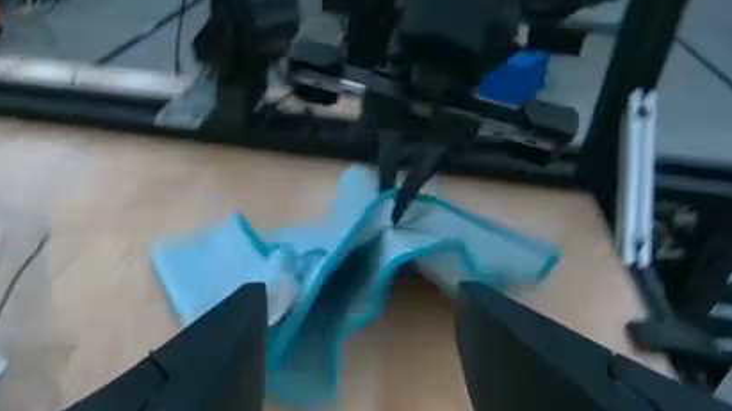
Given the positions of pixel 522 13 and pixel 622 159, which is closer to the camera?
pixel 522 13

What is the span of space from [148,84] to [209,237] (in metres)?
0.322

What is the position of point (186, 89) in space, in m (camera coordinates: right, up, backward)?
(-0.208, 0.134, -0.649)

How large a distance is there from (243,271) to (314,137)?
0.218 m

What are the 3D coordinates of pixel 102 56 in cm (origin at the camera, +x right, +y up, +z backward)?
(-143.2, 81.2, -300.3)

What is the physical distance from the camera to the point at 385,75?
0.359m

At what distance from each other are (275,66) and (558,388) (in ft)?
1.771

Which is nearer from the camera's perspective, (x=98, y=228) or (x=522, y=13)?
(x=522, y=13)

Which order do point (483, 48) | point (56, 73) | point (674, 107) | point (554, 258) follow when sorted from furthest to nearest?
1. point (674, 107)
2. point (56, 73)
3. point (554, 258)
4. point (483, 48)

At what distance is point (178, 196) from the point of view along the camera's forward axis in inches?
19.88

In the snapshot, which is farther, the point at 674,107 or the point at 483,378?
the point at 674,107

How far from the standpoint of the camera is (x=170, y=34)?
3.458 meters

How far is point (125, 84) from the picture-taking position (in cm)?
67.0

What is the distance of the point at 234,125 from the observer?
1.938ft

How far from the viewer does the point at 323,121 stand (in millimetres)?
620

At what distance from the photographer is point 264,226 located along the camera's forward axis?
0.478 metres

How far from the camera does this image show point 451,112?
34.7 centimetres

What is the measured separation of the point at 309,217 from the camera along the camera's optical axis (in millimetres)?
498

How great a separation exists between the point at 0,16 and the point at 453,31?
3.931 metres

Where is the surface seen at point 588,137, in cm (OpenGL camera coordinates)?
(20.8, 6.4, -56.4)

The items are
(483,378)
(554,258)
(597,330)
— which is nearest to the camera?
(483,378)

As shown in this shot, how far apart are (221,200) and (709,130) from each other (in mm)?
2885

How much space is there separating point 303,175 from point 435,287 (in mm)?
190
